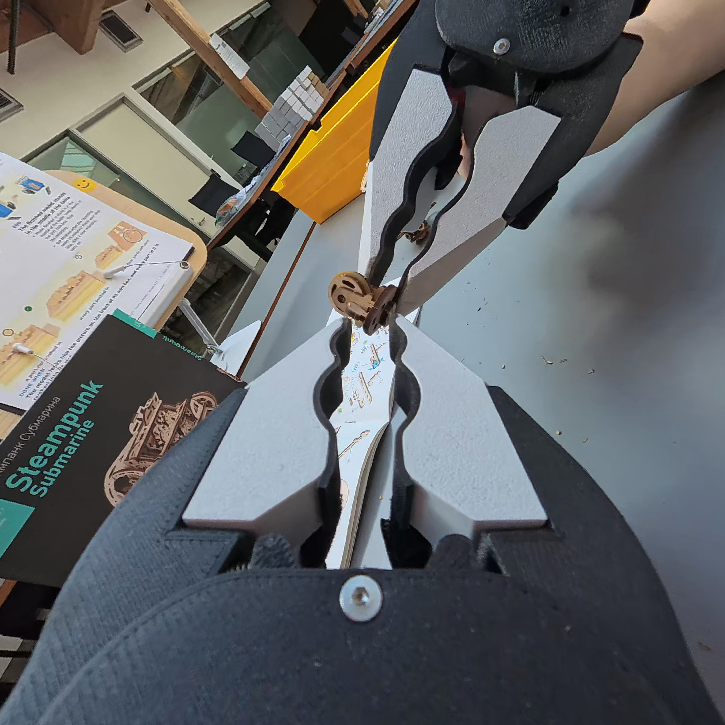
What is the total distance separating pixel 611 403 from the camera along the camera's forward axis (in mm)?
154

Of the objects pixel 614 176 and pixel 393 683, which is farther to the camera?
pixel 614 176

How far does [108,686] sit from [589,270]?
239 millimetres

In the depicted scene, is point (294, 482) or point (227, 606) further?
point (294, 482)

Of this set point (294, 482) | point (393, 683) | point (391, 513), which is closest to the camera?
point (393, 683)

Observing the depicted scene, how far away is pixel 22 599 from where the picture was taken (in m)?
1.28

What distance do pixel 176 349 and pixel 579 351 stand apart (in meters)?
0.33

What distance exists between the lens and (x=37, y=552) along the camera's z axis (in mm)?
251

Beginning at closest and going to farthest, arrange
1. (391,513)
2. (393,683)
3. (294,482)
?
(393,683), (294,482), (391,513)

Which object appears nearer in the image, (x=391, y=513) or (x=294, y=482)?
(x=294, y=482)

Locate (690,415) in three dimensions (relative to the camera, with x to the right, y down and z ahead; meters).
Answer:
(0.125, 0.020, 0.132)

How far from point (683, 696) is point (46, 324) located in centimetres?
55.6

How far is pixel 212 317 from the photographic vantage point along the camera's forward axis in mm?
5037

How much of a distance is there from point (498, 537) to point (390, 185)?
0.470 feet

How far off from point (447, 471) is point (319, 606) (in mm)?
34

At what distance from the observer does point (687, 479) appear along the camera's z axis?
4.88 inches

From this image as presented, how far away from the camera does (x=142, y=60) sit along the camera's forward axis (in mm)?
4702

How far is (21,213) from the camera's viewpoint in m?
0.45

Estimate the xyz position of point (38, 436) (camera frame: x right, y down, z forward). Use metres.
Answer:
(-0.231, 0.052, 0.264)

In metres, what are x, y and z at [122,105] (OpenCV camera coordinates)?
(-3.034, -3.267, 4.484)

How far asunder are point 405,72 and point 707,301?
16.3 cm

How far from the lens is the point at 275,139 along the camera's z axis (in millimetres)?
3102

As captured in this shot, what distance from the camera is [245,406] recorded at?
0.09 meters
